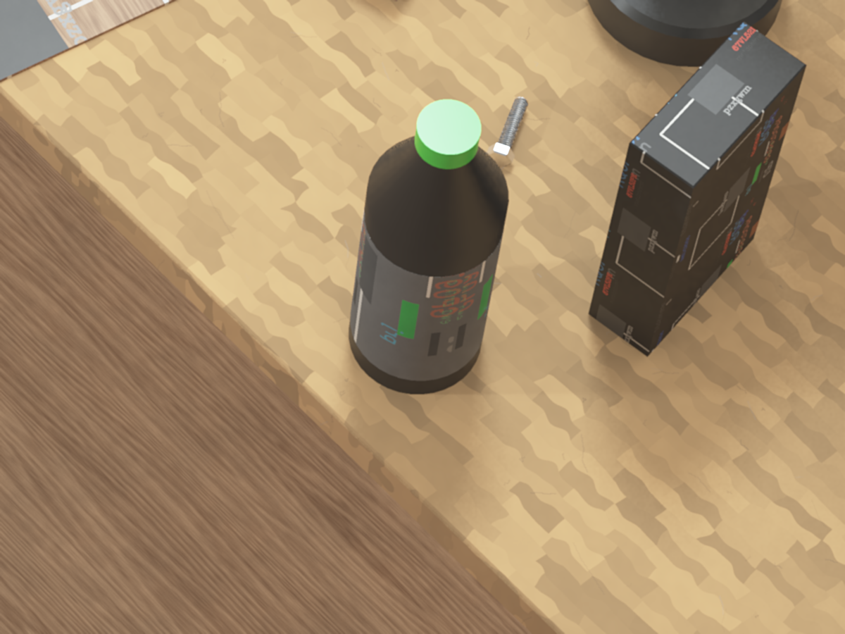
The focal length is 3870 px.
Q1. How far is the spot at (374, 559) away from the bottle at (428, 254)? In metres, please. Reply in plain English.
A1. Roughly 0.92 m.

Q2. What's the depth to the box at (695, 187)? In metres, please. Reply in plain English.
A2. The depth is 1.83 m.

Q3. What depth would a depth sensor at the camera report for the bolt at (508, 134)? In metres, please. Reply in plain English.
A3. Estimated at 2.02 m.

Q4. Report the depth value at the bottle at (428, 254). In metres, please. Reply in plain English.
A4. 1.83 m, roughly.

